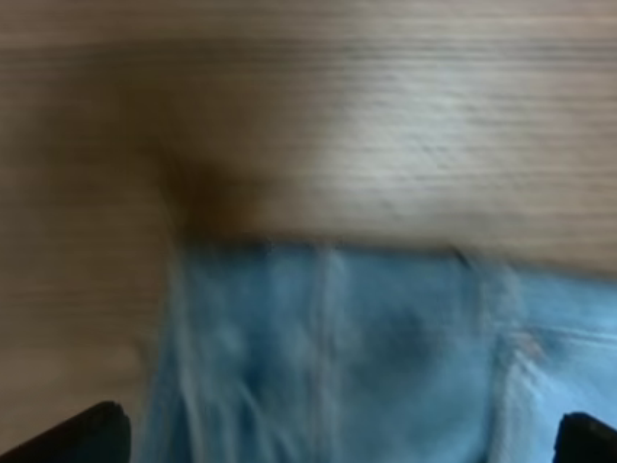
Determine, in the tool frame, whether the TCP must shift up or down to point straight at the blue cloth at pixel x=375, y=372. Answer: down
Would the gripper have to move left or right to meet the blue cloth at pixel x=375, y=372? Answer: right
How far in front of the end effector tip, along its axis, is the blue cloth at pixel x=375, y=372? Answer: around 5.7 cm
